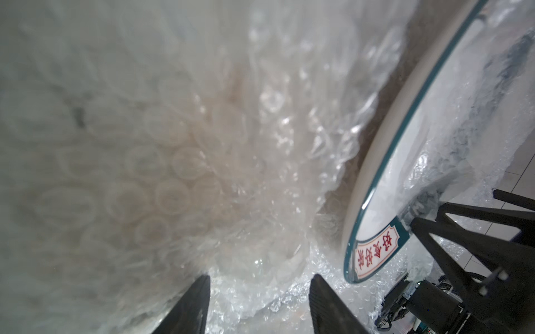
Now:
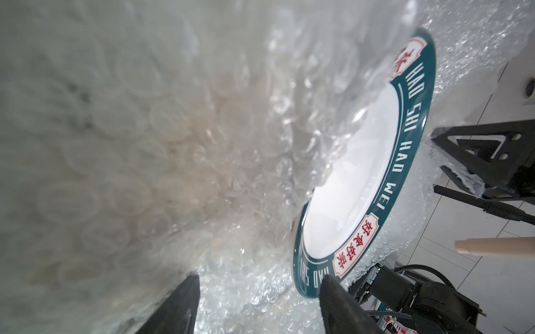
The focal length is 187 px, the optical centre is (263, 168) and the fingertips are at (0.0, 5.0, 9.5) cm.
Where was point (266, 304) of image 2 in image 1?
[286, 313]
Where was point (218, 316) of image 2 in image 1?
[231, 321]
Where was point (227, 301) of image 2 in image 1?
[240, 305]
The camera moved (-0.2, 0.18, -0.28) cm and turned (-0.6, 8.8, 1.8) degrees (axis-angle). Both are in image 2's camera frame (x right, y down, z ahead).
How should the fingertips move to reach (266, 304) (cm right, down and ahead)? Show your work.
Same point in image 1: (286, 313)
Lens distortion: small
Without the rotation = (286, 313) rotated by (0.6, -8.8, -1.8) degrees = (262, 308)
Parallax in x = 262 - 266 = -4 px, too small to triangulate
Estimated depth ≈ 14.4 cm
Right of the camera ≈ 0.2 cm
Down from the camera ≈ 9.8 cm
From the fingertips = (right, down, depth) - fingertips = (0.2, 9.8, 14.4) - (0.0, 5.0, 9.5) = (0.2, 4.8, 4.9) cm
Between the fingers? no
